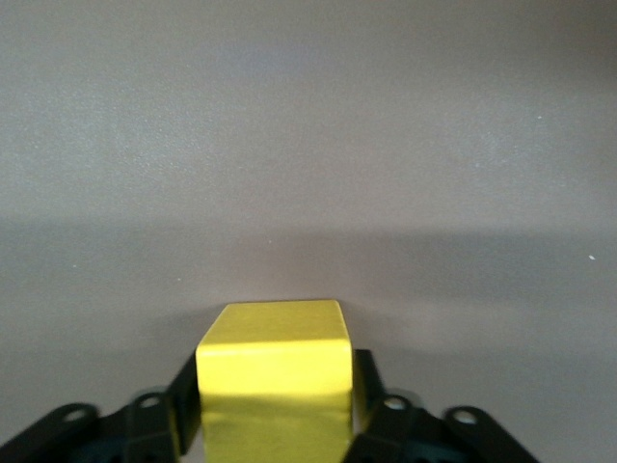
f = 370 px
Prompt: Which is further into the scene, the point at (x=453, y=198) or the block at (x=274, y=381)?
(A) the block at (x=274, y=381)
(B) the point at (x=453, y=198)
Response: B

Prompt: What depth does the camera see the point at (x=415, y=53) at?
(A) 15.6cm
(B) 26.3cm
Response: A

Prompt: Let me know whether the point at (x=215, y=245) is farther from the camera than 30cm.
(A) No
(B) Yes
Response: A

